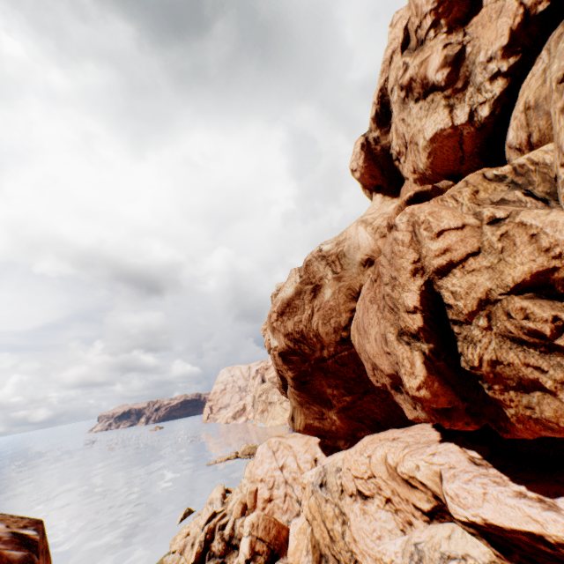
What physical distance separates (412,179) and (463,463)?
14.1m

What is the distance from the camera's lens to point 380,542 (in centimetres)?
1502

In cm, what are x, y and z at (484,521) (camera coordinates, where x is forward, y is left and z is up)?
(972, -697, -825)

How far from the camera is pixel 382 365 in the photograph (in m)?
13.0

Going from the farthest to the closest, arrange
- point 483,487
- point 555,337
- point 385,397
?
1. point 385,397
2. point 483,487
3. point 555,337

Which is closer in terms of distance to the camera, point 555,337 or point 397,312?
point 555,337

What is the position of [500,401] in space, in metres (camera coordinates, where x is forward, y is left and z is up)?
(8.97, -6.94, -3.80)

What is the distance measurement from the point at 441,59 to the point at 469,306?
33.0ft

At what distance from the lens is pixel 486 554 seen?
431 inches

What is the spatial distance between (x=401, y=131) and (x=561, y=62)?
27.3 ft

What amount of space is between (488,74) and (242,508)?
38.5 metres

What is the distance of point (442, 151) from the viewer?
11.9 metres

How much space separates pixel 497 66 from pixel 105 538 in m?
62.3

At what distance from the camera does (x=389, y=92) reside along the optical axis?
16.5 meters

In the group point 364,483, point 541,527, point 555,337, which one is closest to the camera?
point 555,337

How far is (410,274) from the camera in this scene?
9.65 meters

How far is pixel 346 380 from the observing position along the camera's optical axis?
68.8ft

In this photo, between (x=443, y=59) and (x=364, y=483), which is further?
(x=364, y=483)

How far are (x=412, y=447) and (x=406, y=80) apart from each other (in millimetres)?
18059

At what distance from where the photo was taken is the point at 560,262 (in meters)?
6.12

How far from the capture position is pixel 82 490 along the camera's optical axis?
65125 mm

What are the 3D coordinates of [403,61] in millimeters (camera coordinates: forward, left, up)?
(13414, -5764, 10501)

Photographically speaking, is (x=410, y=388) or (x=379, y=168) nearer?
(x=410, y=388)
